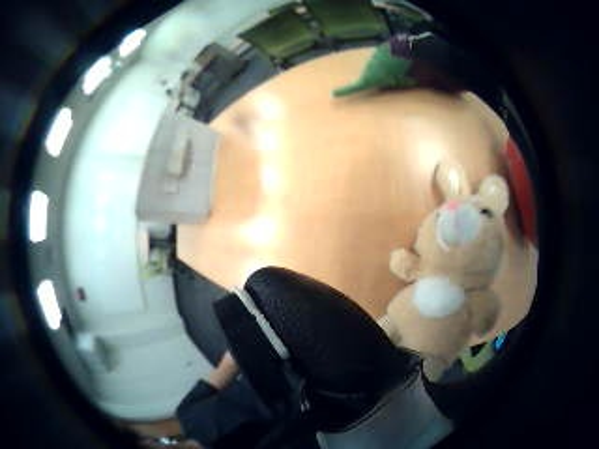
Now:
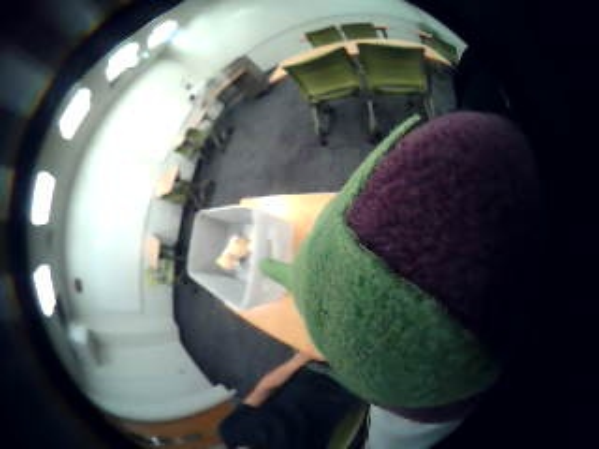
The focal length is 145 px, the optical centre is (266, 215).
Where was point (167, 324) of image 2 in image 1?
[172, 318]
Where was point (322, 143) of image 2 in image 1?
hidden
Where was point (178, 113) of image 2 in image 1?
[157, 109]
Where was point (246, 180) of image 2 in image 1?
hidden
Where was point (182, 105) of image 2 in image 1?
[160, 102]
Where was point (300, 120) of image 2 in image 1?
hidden
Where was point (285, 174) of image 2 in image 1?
hidden
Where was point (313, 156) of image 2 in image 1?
hidden
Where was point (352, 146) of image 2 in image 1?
hidden
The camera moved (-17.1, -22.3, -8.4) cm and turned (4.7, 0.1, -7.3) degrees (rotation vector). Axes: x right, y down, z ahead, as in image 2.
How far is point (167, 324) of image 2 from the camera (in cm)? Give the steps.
Match in image 1: (172, 318)
Lens distortion: too large to triangulate
Depth ≈ 227.7 cm
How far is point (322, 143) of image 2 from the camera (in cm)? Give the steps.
Match in image 1: hidden, so can't triangulate
Depth ≈ 130.3 cm
